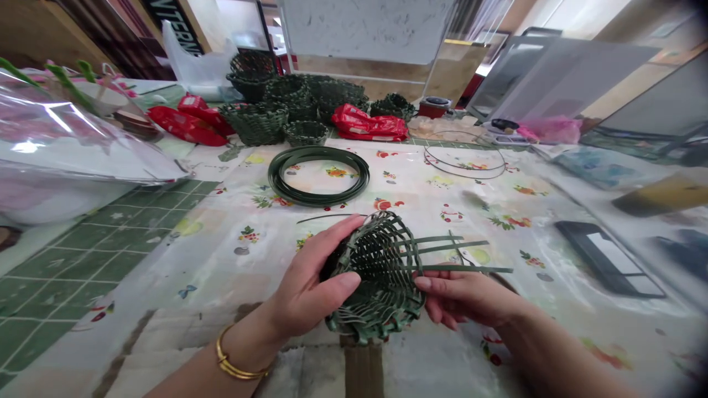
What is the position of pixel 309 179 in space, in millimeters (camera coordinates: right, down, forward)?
(-117, -68, 419)

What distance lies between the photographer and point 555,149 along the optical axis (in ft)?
2.026

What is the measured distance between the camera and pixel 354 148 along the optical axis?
21.19 inches

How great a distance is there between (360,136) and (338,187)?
298mm

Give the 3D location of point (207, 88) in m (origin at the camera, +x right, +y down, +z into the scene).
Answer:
(-0.588, -0.583, 0.679)

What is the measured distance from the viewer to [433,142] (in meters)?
0.625

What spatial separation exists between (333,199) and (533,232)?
0.426m

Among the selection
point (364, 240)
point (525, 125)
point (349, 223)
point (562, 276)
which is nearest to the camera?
point (349, 223)

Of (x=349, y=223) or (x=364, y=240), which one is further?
(x=364, y=240)

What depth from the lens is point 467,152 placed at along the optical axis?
58.3cm

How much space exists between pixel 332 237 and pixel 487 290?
0.176 m

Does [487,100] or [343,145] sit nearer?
[343,145]

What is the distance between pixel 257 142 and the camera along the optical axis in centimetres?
49.1

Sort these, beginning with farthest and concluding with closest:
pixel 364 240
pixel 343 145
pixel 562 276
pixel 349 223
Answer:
pixel 343 145 → pixel 562 276 → pixel 364 240 → pixel 349 223

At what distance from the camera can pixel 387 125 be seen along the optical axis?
1.892ft

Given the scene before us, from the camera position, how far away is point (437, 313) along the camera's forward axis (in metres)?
0.177

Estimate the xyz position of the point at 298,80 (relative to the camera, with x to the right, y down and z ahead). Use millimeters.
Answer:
(-197, -533, 580)

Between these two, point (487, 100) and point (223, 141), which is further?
point (487, 100)

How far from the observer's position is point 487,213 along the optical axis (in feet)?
1.266

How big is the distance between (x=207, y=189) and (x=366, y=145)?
44.8 cm

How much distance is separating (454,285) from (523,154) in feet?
2.382

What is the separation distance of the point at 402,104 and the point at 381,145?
0.266m

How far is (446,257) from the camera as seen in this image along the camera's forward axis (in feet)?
0.986
